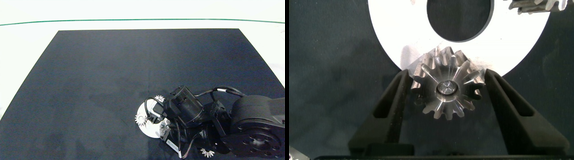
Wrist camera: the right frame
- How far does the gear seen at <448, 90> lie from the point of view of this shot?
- The camera is 0.11 m from the gear seen at <448, 90>.
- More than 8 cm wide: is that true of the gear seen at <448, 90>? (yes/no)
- no
